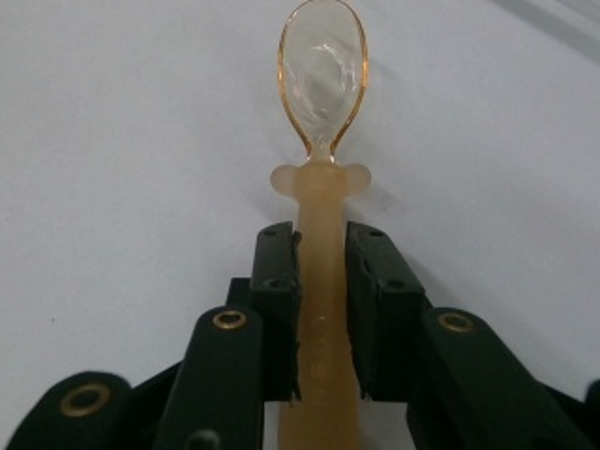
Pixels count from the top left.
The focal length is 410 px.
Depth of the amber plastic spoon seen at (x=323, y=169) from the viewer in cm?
Roughly 9.5 centimetres
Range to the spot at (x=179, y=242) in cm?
Roughly 12.1 centimetres
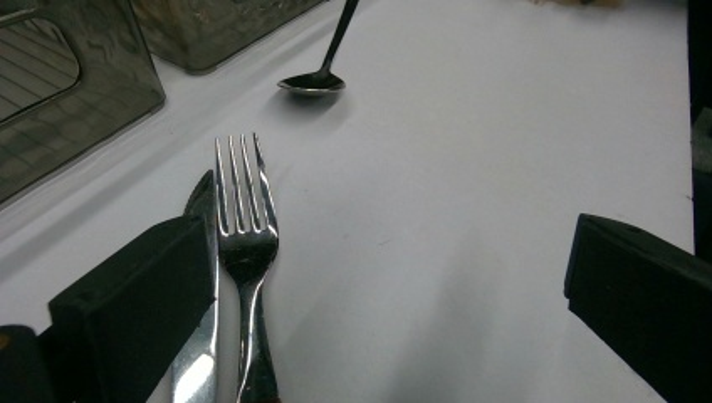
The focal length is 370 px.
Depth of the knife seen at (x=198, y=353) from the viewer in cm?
Roughly 11.5 centimetres
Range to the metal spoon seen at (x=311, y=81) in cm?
Roughly 20.4 centimetres
